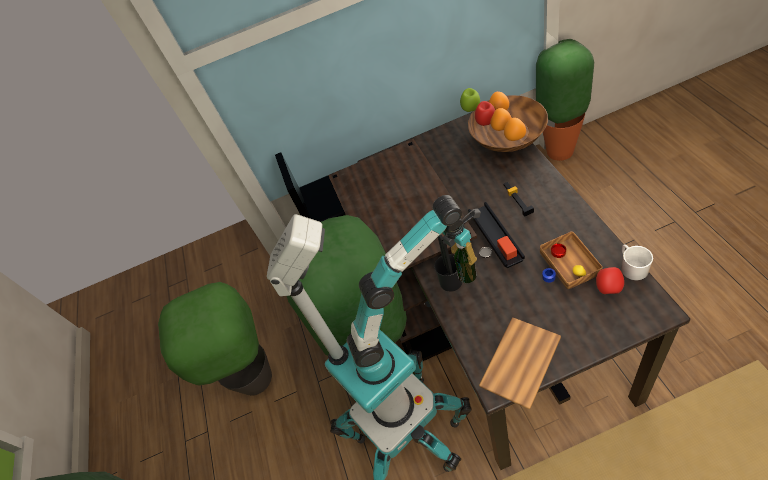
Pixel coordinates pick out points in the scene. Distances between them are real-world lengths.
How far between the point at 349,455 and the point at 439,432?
497 millimetres

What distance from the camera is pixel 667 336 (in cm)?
208.9

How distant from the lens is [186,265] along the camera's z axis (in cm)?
395.2

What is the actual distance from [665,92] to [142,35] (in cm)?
354.2

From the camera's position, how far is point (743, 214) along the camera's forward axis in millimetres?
3196

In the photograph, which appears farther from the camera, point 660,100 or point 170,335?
point 660,100

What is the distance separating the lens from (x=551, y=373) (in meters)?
1.979

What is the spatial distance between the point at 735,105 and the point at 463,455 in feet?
10.078

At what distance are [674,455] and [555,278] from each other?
1102mm

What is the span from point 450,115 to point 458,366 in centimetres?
155.1

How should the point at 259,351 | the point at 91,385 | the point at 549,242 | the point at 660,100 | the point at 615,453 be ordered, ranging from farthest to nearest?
the point at 660,100, the point at 91,385, the point at 259,351, the point at 615,453, the point at 549,242

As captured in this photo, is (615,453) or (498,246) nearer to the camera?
(498,246)

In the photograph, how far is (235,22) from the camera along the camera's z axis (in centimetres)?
251.6

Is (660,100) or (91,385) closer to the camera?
(91,385)

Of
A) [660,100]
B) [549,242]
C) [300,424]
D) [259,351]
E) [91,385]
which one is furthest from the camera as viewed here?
[660,100]

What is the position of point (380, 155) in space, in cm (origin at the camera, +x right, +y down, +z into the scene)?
(-1.9, -45.3, 284.9)

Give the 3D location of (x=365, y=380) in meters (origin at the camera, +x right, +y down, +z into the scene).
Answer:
(-0.076, 0.574, 2.171)

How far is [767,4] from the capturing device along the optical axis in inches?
146.28

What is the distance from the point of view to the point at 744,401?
256.4 centimetres

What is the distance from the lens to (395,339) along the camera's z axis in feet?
8.711

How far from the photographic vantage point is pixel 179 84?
8.774ft

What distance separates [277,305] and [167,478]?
46.31 inches

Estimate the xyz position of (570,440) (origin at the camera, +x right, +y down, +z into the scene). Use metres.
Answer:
(0.928, 0.998, 2.645)
